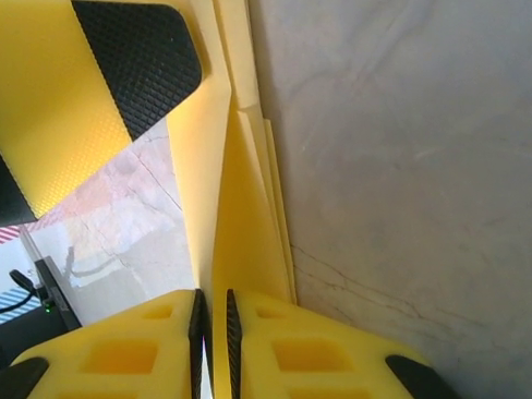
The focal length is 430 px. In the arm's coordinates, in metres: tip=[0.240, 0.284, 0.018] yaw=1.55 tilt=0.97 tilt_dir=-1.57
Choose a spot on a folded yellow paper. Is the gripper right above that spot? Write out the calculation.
Folded yellow paper: at (241, 203)
Spot straight below the gripper: (215, 311)
Gap right in the picture ≈ 0.000 m
Gap up in the picture ≈ 0.026 m
Picture right, in the arm's axes = (cos(yaw), sin(yaw)) = (cos(1.55), sin(1.55)) = (0.021, 1.000)
Picture up, in the arm's axes = (-sin(yaw), cos(yaw)) = (-1.000, 0.021)
Move = gap right · picture right + gap up · picture up = 0.000 · (0.021, 1.000) + 0.026 · (-1.000, 0.021) = (-0.026, 0.001) m
Target = tip + move = (0.240, 0.284) + (-0.026, 0.001) = (0.214, 0.285) m
Length of the move = √((-0.026)² + 0.001²) = 0.026 m
Lined up (within 0.02 m)? 0.026 ≥ 0.02, so no
